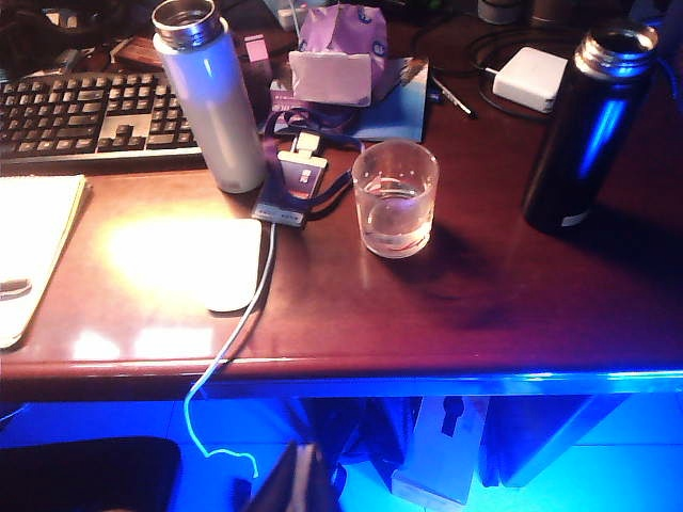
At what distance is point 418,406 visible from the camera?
98.7 centimetres

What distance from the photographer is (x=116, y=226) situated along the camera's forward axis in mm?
547

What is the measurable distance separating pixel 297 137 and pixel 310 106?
0.146 feet

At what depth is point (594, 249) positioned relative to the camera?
486 millimetres

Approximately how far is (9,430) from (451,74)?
55.66 inches

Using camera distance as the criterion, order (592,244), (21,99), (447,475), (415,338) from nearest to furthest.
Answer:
(415,338) → (592,244) → (21,99) → (447,475)

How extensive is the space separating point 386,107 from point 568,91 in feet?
0.874

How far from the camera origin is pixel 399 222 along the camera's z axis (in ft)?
1.477

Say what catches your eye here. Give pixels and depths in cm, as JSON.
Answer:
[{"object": "white mouse", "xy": [231, 273], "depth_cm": 48.8}]

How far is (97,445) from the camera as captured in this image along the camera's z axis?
0.691 meters

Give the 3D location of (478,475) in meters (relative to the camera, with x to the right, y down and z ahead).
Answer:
(0.311, 0.529, 1.182)

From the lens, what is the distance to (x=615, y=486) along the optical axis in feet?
3.785

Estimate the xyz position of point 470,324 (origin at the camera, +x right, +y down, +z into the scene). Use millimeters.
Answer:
(110, 62, 448)

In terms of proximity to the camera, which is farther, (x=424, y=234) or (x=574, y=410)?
(x=574, y=410)

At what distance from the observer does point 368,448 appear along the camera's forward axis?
102.3cm

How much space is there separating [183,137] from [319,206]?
0.197 meters

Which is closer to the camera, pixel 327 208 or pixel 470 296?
pixel 470 296

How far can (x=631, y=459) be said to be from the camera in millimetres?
1185
